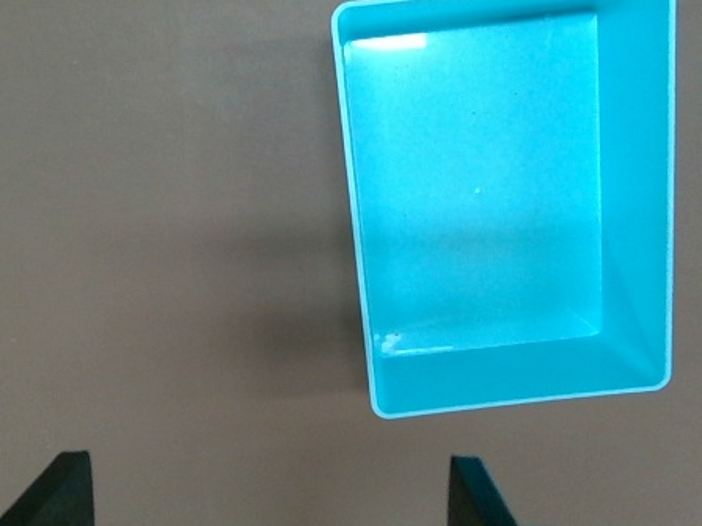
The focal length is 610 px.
* **depth of the spot at (471, 79):** 53.2 centimeters
* **depth of the spot at (195, 55):** 51.7 centimeters
* **sensor-to-spot at (696, 427) distance:** 62.0 centimeters
* **estimated depth of the spot at (226, 140):** 53.5 centimeters
* **foreground pick, the spot at (585, 65) vs the spot at (542, 517):** the spot at (585, 65)
